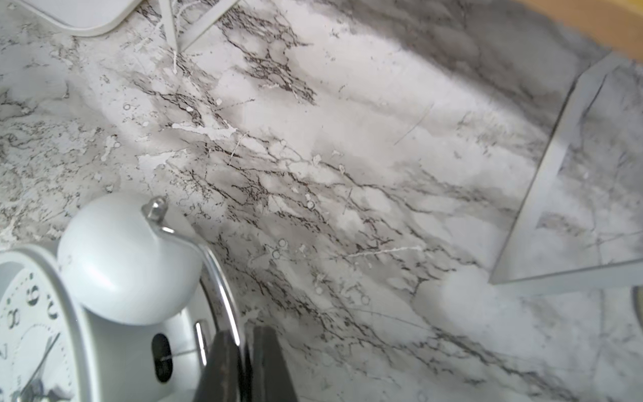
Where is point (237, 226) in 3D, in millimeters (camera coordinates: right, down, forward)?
(-58, 16, 227)

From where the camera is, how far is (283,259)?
0.230 meters

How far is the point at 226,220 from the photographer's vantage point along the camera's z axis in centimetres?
22.7

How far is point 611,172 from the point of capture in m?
0.317

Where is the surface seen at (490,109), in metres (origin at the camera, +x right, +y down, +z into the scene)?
(0.134, -0.073, 0.313)

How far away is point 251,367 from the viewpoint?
0.092 m

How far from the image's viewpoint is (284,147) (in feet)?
0.837

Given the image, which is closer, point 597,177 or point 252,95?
point 252,95

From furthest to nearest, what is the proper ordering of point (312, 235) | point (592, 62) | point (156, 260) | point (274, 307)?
point (592, 62) → point (312, 235) → point (274, 307) → point (156, 260)

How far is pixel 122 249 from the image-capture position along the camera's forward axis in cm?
9.4

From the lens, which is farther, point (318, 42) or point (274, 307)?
point (318, 42)

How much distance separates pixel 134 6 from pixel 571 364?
392 millimetres

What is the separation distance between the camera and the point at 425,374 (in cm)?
23.1

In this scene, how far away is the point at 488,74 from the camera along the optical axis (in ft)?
1.071

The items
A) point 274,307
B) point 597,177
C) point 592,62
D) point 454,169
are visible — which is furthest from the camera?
point 592,62

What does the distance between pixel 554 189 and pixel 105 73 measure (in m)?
0.356

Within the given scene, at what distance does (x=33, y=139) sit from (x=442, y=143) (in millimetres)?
311

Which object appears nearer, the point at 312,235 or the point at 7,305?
the point at 7,305

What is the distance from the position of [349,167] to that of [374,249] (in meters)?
0.058

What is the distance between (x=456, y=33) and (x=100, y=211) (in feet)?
1.119

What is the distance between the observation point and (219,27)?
27.7 centimetres

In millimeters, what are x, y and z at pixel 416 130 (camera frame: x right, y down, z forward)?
(72, -54, 289)

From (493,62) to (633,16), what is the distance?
238mm
